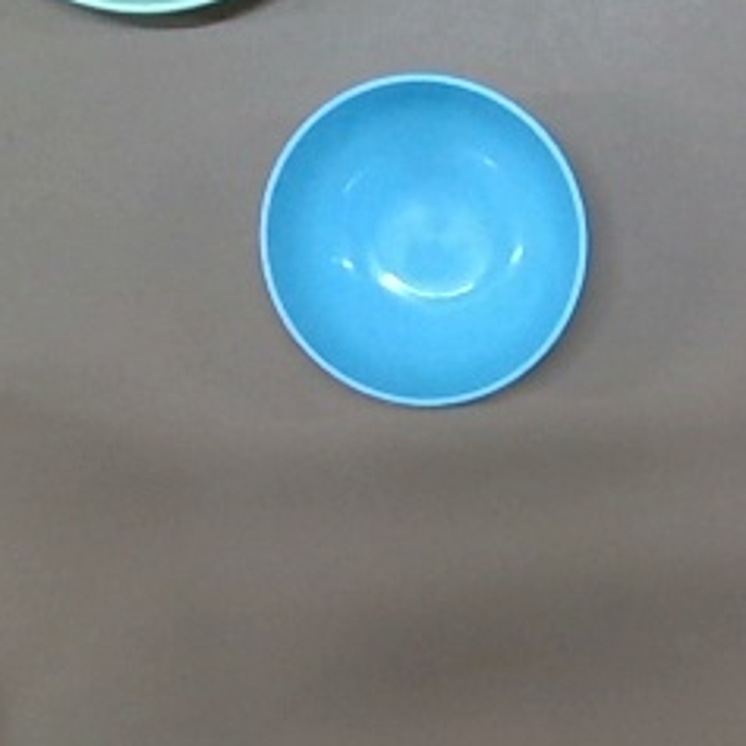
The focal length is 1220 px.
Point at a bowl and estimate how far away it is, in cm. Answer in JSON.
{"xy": [420, 206], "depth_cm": 53.0}
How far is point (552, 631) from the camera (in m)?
0.59
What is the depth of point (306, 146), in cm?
49.5
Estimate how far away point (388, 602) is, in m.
0.59
